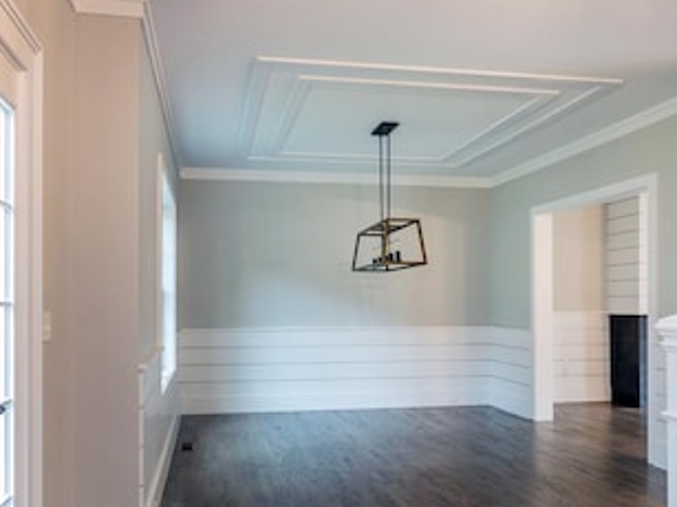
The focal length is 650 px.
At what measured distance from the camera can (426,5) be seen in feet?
10.7

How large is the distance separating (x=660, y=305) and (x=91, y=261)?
12.7ft

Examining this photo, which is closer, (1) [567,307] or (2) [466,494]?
(2) [466,494]

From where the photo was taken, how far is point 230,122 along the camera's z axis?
17.5 feet

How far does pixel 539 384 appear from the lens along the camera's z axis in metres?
6.47

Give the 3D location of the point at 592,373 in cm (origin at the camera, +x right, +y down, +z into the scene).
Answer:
(304, 146, 775)

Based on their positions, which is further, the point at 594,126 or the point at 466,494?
the point at 594,126

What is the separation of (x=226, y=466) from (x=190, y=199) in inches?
128

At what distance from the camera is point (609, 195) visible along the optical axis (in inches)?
212

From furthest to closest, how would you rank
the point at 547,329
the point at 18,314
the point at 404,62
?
the point at 547,329
the point at 404,62
the point at 18,314

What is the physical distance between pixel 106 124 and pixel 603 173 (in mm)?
4029

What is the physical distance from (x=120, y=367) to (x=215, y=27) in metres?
1.82

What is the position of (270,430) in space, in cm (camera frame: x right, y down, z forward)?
(-65, 168, 603)

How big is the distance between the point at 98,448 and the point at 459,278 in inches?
209

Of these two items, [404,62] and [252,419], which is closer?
[404,62]

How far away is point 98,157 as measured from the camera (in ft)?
10.1

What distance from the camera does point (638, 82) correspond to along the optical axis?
431cm

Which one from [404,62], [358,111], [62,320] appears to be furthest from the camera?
[358,111]

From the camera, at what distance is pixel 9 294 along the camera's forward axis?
2.20 metres

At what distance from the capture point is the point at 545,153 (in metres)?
6.24

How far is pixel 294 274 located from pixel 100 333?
428 centimetres

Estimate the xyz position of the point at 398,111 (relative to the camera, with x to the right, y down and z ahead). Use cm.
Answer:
(45, -106, 501)

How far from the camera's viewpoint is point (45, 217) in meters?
2.51
